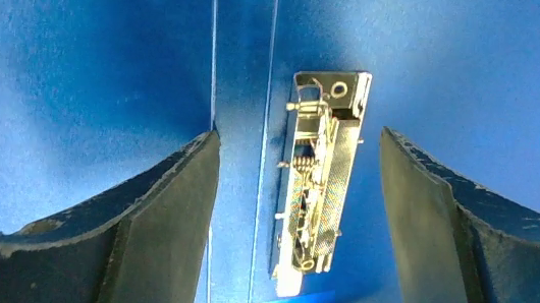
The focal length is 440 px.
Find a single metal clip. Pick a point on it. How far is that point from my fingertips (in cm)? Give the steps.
Where the fingertips would meet: pixel (295, 142), depth ~ 14.9 cm
Single metal clip: pixel (325, 178), depth ~ 17.0 cm
Forward = object depth - fingertip depth = 17.0 - 14.9 = 2.1 cm
Right of the fingertips ~ 1.1 cm
Down from the fingertips ~ 1.7 cm
Straight-line distance = sqrt(forward**2 + right**2 + down**2) = sqrt(2.1**2 + 1.1**2 + 1.7**2) = 2.9 cm
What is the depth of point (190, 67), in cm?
13.7
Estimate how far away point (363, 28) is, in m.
0.147
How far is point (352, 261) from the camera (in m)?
0.204
